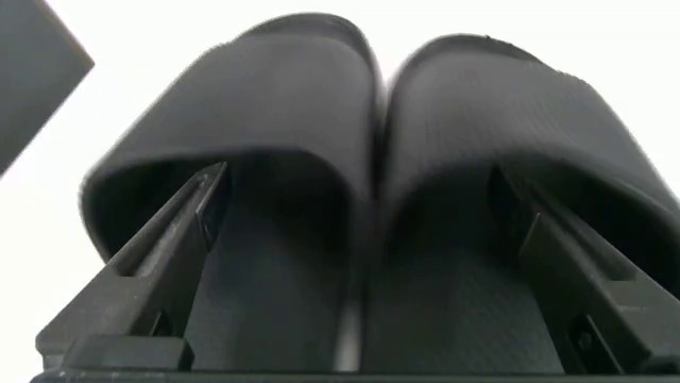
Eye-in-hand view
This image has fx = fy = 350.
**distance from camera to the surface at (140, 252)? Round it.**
Looks like 8 centimetres.

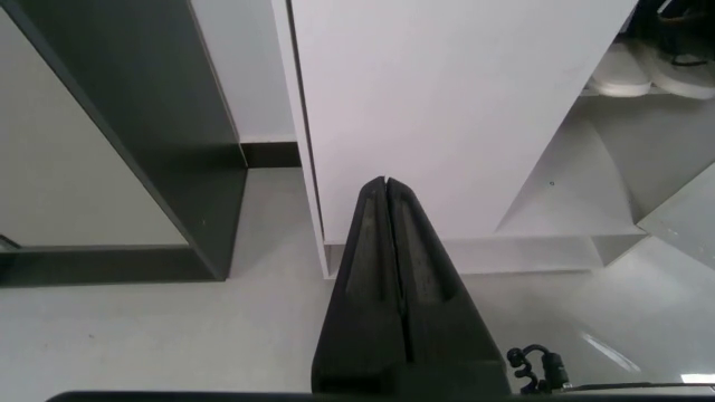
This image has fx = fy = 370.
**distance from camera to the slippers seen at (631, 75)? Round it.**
Looks like 36 centimetres.

